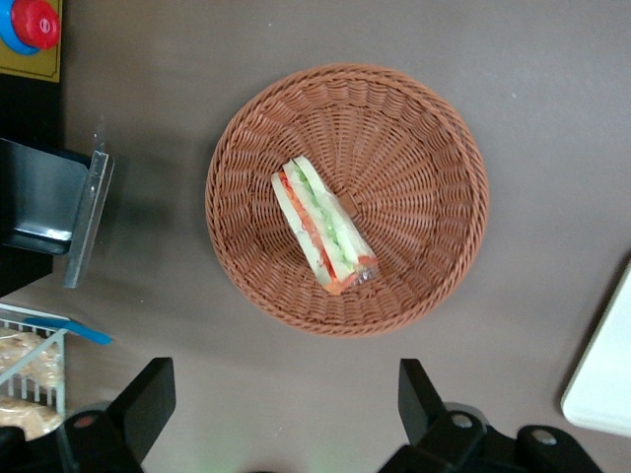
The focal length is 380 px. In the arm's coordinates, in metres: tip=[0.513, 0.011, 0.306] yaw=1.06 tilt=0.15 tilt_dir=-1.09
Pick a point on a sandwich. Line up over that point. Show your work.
Sandwich: at (325, 237)
Where the gripper would land: (322, 233)
Error right in the image ≈ 0.003 m
Error up in the image ≈ -0.003 m
Image right, in the arm's axes = (cos(yaw), sin(yaw)) = (cos(1.06), sin(1.06)) = (0.489, 0.872)
Image up, in the arm's axes = (-sin(yaw), cos(yaw)) = (-0.872, 0.489)
Move = error right * image right + error up * image up = 0.003 * (0.489, 0.872) + (-0.003) * (-0.872, 0.489) = (0.004, 0.001) m
New position = tip + move = (0.513, 0.011) + (0.004, 0.001) = (0.517, 0.012) m
Distance to move = sqrt(0.004^2 + 0.001^2) = 0.004 m
Lined up before moving (within 0.02 m)? 0.004 < 0.02, so yes
